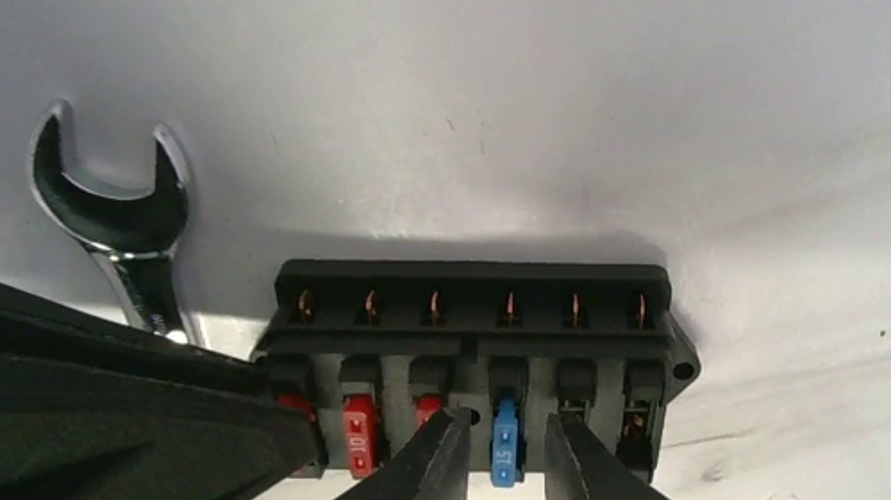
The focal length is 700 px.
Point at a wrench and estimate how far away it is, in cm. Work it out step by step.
Position in the image: (131, 236)
Edges: (62, 226), (187, 219)
Span in pixels = √((187 - 62)² + (226 - 219)²) = 125 px
True span ≈ 2.9 cm
Depth = focal length × true span / span in pixels = 700 × 2.9 / 125 = 16.2 cm
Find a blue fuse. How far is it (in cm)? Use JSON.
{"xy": [507, 429], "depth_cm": 15.6}
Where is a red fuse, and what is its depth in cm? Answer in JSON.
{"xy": [361, 420], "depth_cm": 15.4}
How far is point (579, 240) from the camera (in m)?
0.169
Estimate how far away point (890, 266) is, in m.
0.173
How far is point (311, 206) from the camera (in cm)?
16.4
